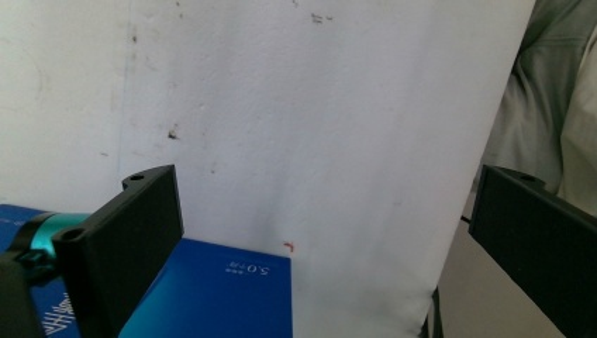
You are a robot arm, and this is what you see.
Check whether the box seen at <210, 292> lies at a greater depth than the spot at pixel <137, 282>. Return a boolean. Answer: True
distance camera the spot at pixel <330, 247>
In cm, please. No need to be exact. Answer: That's 27 cm.
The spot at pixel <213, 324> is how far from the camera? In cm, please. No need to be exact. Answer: It's roughly 18 cm from the lens.
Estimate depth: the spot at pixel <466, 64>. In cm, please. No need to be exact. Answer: The spot at pixel <466, 64> sits about 24 cm away.
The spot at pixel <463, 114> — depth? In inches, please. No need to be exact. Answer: Around 10 in.
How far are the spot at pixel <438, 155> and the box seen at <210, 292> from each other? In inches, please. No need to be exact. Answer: It's about 8 in.
